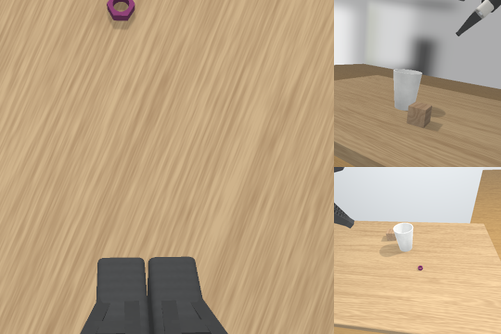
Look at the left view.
Distance the end effector must still advance to draw even with the nut? A rough figure will do.
=> Something like 10 in.
